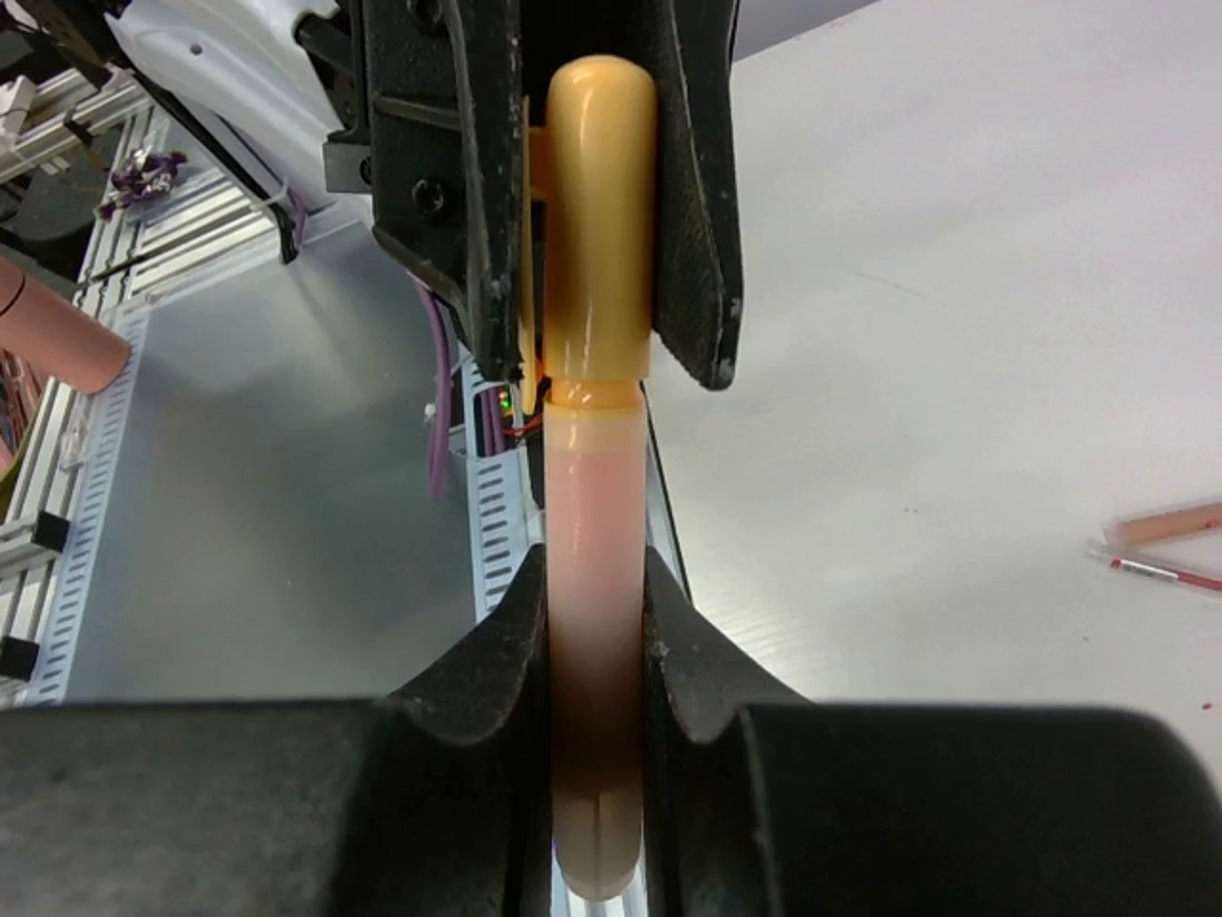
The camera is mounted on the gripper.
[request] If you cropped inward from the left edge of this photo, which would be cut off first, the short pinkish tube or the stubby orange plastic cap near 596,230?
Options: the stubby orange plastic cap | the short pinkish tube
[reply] the stubby orange plastic cap
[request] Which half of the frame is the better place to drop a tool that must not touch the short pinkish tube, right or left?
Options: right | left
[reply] left
